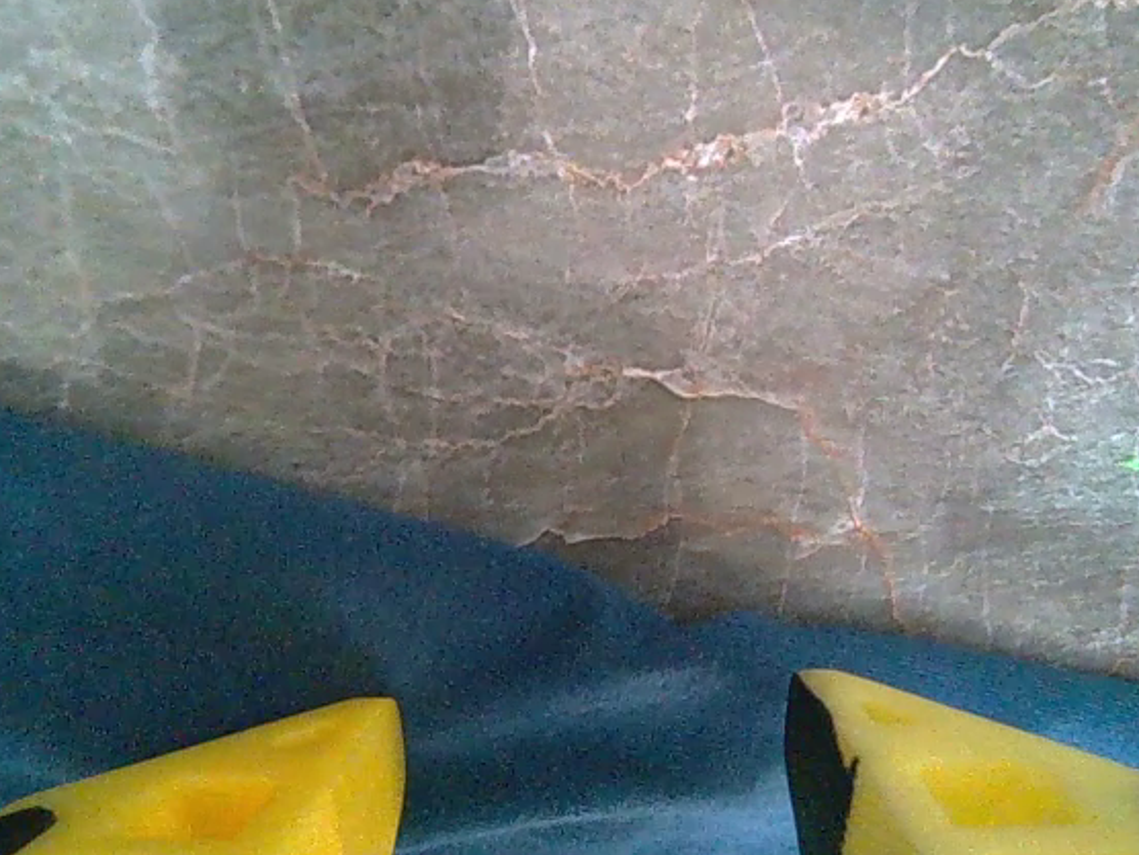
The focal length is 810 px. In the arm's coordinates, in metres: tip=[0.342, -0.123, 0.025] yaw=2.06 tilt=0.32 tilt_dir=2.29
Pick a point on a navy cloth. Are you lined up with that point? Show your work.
Navy cloth: at (144, 603)
Going straight down, the gripper lands at: (577, 680)
Offset right in the picture ≈ -0.046 m
Offset up in the picture ≈ 0.019 m
Picture right, in the arm's axes = (cos(yaw), sin(yaw)) = (cos(2.06), sin(2.06)) = (-0.470, 0.883)
Picture up, in the arm's axes = (-sin(yaw), cos(yaw)) = (-0.883, -0.470)
Move = offset right × picture right + offset up × picture up = -0.046 × (-0.470, 0.883) + 0.019 × (-0.883, -0.470) = (0.005, -0.050) m
Target = tip + move = (0.342, -0.123) + (0.005, -0.050) = (0.347, -0.173) m
Distance to move = √(0.005² + (-0.050)²) = 0.050 m
Lined up (within 0.02 m)? 0.050 ≥ 0.02, so no
